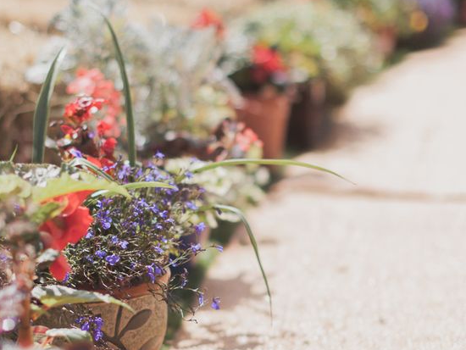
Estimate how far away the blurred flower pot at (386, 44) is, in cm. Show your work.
Edge pixels: (378, 30), (392, 53)
True size: about 27.4 cm
Size in the image = sqrt((392 - 378)^2 + (53 - 30)^2) = 27 px
Focal length: about 720 px
Distance from the camera = focal length * true size / size in the image = 720 * 27.4 / 27 = 730.7 cm
